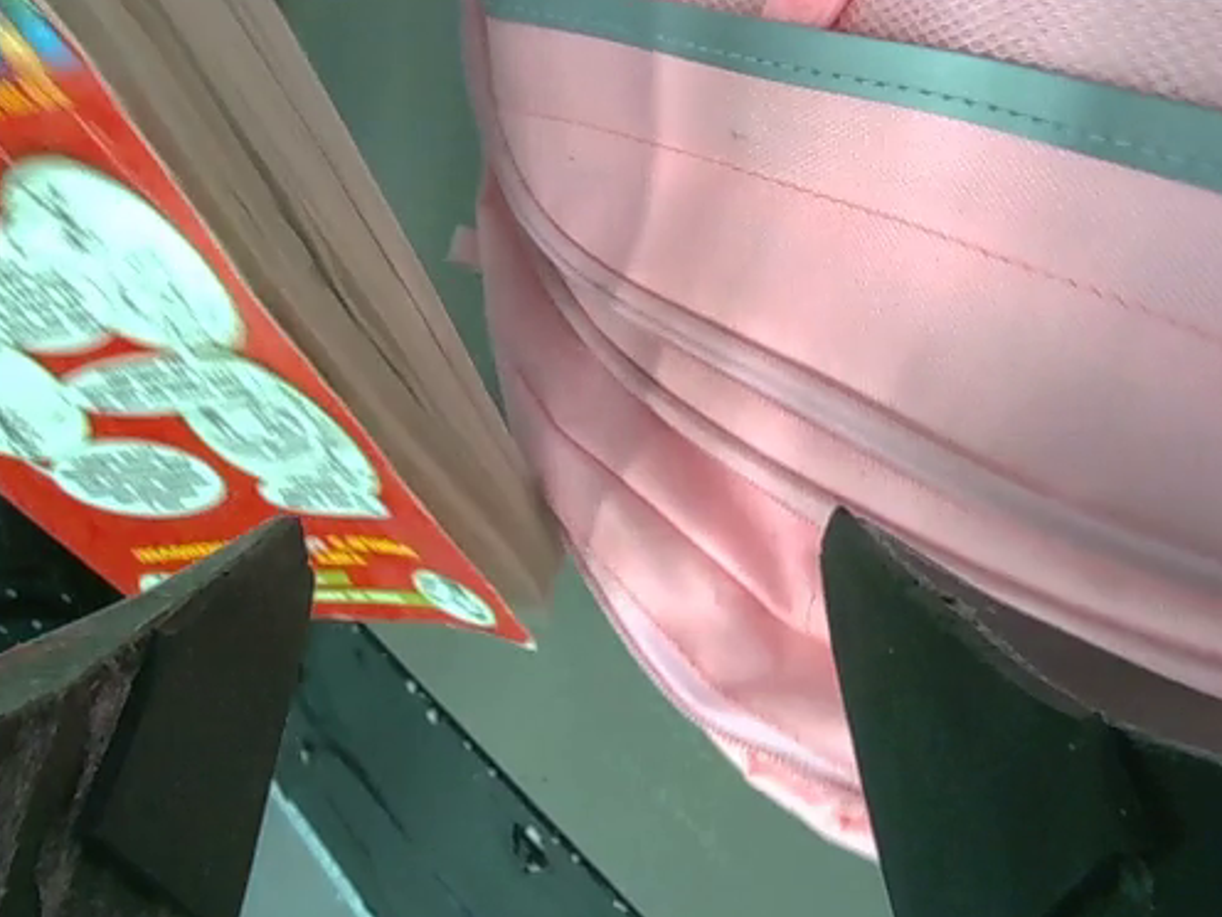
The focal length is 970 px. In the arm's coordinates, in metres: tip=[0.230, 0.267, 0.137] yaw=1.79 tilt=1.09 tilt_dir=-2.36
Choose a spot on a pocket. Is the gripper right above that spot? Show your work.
Pocket: pixel (1068, 299)
Going straight down, the gripper lands at: (798, 502)
Offset right in the image ≈ 0.056 m
Offset up in the image ≈ 0.037 m
Image right, in the arm's axes = (cos(yaw), sin(yaw)) = (cos(1.79), sin(1.79)) = (-0.217, 0.976)
Image up, in the arm's axes = (-sin(yaw), cos(yaw)) = (-0.976, -0.217)
Move = offset right × image right + offset up × image up = 0.056 × (-0.217, 0.976) + 0.037 × (-0.976, -0.217) = (-0.048, 0.047) m
Goal = tip + move = (0.230, 0.267) + (-0.048, 0.047) = (0.182, 0.314) m
Length of the move = √((-0.048)² + 0.047²) = 0.067 m
Lined up (within 0.02 m)? 0.067 ≥ 0.02, so no
